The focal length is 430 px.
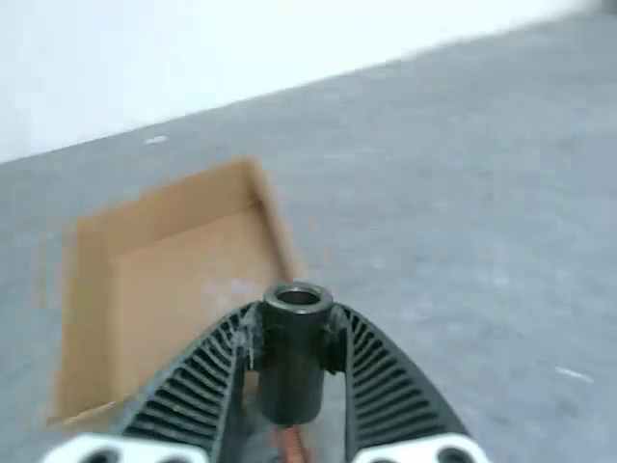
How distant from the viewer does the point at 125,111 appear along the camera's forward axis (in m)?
0.46

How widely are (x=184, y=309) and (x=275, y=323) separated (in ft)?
0.70

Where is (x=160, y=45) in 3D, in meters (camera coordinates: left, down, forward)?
(0.151, -0.177, 0.415)

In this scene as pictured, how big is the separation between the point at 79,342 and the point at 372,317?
0.606 feet

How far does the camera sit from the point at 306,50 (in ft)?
1.42

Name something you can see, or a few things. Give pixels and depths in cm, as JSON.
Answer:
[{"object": "sleeve", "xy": [291, 370], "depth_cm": 11.7}]

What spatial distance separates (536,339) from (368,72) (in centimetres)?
30.1

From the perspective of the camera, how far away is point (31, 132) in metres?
0.47

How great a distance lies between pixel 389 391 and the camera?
9.1cm

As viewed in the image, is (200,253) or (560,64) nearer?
(200,253)

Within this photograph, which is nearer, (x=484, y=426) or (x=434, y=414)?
(x=434, y=414)

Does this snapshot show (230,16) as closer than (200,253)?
No

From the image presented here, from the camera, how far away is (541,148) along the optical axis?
32.4 centimetres

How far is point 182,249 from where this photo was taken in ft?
1.13

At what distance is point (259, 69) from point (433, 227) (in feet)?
0.84

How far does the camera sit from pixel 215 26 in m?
0.41

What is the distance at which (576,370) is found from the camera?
0.23 meters

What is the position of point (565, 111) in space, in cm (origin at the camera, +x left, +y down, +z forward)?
(-19.2, -9.4, 34.1)
